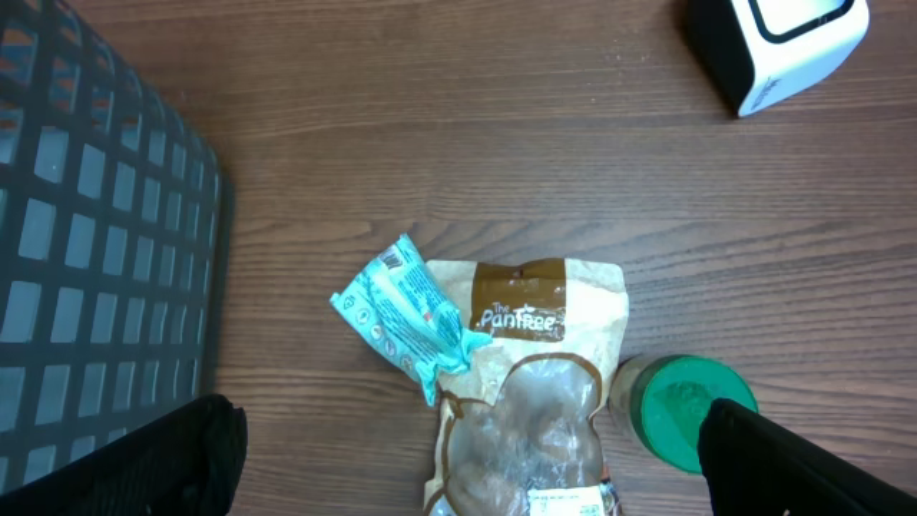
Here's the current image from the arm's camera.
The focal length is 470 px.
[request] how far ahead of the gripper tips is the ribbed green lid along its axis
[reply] about 13.8 centimeters
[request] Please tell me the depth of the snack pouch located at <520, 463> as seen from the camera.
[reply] about 30.9 centimeters
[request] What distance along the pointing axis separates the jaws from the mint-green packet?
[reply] about 21.9 centimeters
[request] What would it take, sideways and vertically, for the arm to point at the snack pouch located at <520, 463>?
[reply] right by 4.1 centimeters, down by 18.6 centimeters
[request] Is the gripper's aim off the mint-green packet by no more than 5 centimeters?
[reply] nope
